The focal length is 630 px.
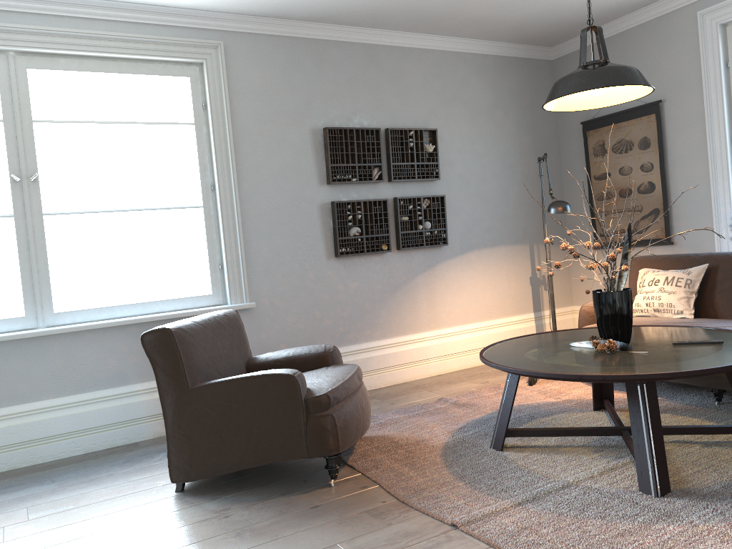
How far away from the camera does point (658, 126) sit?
4982 mm

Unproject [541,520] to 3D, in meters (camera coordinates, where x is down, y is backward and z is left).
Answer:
(0.92, -2.33, -0.65)

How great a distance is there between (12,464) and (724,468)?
3.67 m

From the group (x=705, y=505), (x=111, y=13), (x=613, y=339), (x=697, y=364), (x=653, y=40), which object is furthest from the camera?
(x=653, y=40)

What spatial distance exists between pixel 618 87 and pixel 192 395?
8.30 ft

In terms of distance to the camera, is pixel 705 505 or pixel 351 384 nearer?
pixel 705 505

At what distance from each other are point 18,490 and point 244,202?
2.18m

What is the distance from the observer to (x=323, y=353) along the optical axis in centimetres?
347

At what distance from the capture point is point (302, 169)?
461cm

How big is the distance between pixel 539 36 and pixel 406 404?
3364 millimetres

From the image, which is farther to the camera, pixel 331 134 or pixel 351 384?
pixel 331 134

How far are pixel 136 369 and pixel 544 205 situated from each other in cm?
308

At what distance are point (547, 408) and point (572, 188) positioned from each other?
2751 mm

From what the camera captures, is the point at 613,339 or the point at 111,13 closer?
the point at 613,339

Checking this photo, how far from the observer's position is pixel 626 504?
239 cm

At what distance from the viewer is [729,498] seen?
235cm

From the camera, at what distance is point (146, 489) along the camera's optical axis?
3.09 meters

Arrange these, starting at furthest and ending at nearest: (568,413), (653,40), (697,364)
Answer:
1. (653,40)
2. (568,413)
3. (697,364)

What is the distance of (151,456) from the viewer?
3631 mm

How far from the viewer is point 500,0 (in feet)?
14.8

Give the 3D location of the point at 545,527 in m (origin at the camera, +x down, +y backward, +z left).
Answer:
(0.92, -2.27, -0.64)

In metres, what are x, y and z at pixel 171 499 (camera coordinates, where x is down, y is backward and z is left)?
(1.06, -2.92, 0.90)

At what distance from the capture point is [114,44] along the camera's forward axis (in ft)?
13.0
